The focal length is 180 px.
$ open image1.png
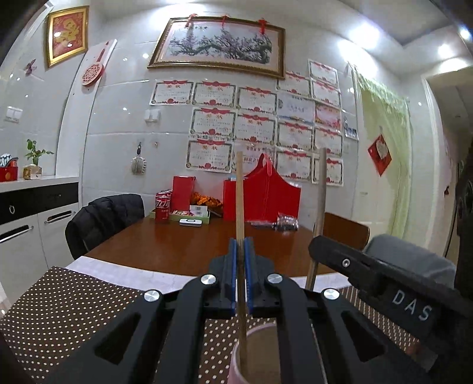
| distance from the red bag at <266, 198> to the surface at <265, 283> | 87.3 centimetres. |
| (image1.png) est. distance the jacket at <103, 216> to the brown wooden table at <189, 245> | 37.4 centimetres. |
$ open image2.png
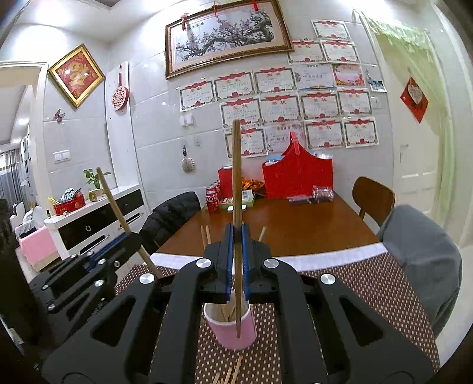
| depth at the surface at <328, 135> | 108.9 centimetres. |
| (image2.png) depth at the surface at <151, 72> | 122.2 centimetres. |
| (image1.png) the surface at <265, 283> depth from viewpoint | 7.5 centimetres. |
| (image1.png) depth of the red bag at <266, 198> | 93.7 centimetres. |
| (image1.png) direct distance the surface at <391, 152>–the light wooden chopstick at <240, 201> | 212.4 centimetres. |
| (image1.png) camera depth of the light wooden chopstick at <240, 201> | 15.8 centimetres. |
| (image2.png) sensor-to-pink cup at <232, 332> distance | 22.2 centimetres. |
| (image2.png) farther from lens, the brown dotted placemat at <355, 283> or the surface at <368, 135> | The surface at <368, 135>. |
